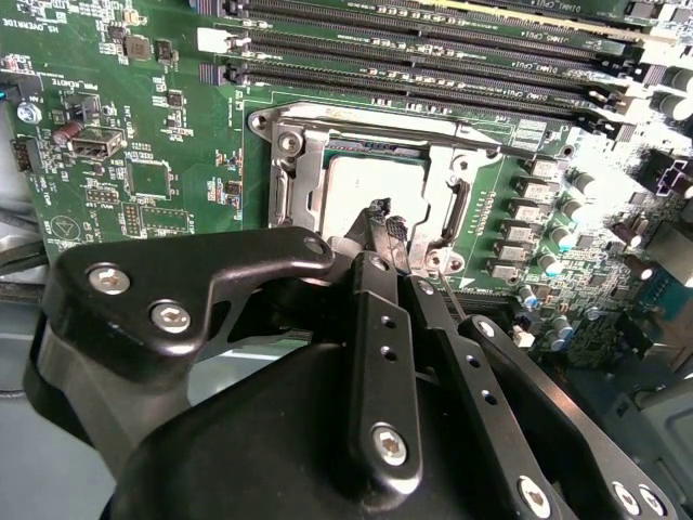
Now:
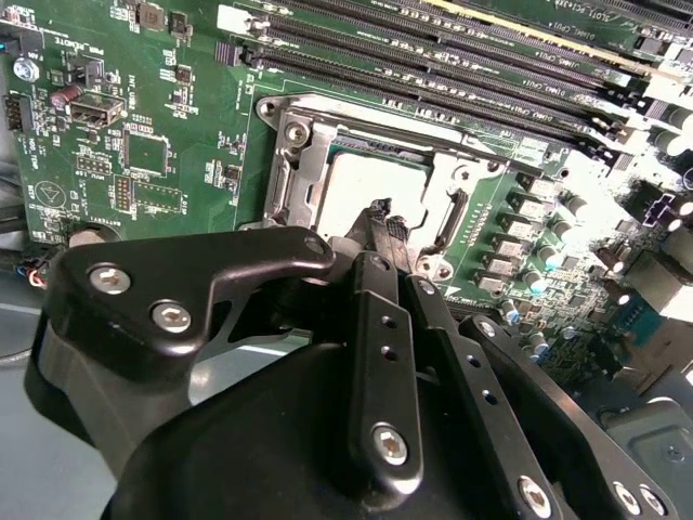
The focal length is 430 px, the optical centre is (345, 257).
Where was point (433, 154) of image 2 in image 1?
[429, 147]
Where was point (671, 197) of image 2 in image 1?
[684, 163]
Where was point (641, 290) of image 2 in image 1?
[664, 263]
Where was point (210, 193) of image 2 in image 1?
[214, 210]
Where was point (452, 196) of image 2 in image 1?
[453, 187]
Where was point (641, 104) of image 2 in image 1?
[638, 71]
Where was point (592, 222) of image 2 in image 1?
[603, 198]
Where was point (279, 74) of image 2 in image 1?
[267, 87]
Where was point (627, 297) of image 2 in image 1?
[650, 271]
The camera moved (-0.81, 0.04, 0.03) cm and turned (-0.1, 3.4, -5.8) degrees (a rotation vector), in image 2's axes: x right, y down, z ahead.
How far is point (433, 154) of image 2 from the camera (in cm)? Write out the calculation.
Match in image 1: (429, 147)
Lens distortion: small
Without the rotation = (429, 147) rotated by (0.1, -3.4, 5.8) degrees = (413, 155)
Disparity in x = 413 - 433 = -20 px
Pixels from centre = 413 - 345 = 68 px
Depth = (focal length × move right - pixels from centre × move ahead) / disparity = (430 × (-0.81) - 68 × 0.03) / (-20) = (-348.3 - 2.04) / (-20) = -350.34 / (-20) = 17.5 cm
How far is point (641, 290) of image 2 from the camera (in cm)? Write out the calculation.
Match in image 1: (664, 263)
Lens distortion: small
Without the rotation = (664, 263) rotated by (0.1, -3.4, 5.8) degrees = (624, 292)
Disparity in x = 624 - 641 = -17 px
Pixels from centre = 624 - 345 = 279 px
Depth = (focal length × move right - pixels from centre × move ahead) / disparity = (430 × (-0.81) - 279 × 0.03) / (-17) = (-348.3 - 8.37) / (-17) = -356.67 / (-17) = 21.0 cm
